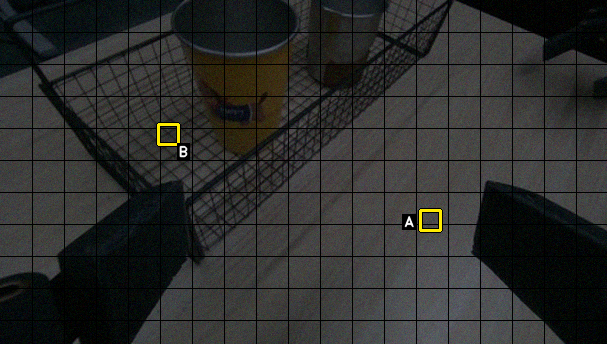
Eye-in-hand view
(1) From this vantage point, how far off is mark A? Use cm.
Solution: 26.4cm
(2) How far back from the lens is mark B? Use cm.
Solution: 29.1cm
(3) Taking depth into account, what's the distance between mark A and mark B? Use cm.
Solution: 24.9cm
